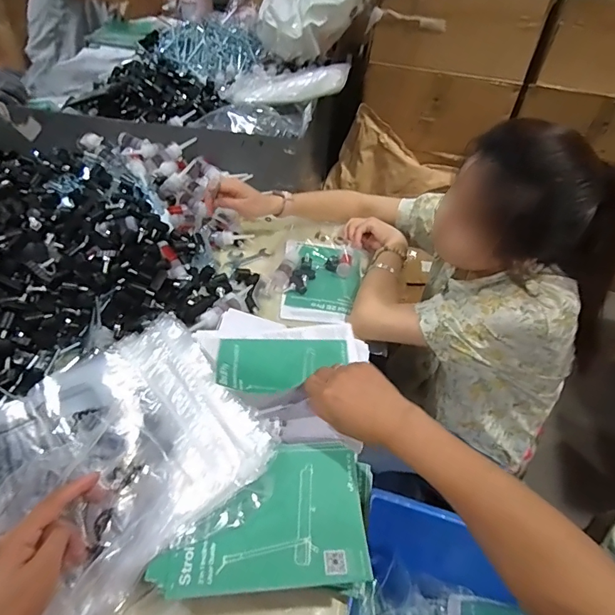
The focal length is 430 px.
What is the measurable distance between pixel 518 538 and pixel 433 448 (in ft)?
0.308

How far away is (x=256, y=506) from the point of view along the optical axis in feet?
1.437

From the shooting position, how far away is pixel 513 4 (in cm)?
125.8

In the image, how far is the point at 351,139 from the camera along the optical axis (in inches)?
56.87

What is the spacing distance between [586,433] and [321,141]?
1380 mm

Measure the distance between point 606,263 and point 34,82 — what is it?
1.301 metres

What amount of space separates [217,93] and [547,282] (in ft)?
2.792

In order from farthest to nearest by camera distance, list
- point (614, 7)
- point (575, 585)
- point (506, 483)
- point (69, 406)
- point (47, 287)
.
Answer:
point (614, 7) → point (47, 287) → point (69, 406) → point (506, 483) → point (575, 585)

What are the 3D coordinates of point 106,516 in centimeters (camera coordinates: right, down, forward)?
(-19.9, 20.6, 44.4)

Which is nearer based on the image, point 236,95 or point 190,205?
point 190,205

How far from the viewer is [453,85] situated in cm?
137.7

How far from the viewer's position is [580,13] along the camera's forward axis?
1207 millimetres

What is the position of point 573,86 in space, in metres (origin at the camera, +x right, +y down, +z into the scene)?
(0.865, -0.719, 1.351)

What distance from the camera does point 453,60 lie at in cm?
138.8

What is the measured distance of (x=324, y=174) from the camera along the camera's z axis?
5.526 ft

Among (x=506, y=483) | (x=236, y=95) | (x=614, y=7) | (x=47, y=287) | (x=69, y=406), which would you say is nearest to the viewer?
(x=506, y=483)

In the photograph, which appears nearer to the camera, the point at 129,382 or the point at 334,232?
the point at 129,382

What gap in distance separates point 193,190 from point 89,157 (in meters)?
0.201

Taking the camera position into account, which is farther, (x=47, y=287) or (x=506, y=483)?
(x=47, y=287)

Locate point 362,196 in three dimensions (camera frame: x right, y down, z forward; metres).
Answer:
(0.109, -0.222, 0.849)

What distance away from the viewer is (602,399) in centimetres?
163.2

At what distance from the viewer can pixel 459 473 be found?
39.6 cm

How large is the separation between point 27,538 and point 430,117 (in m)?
1.532
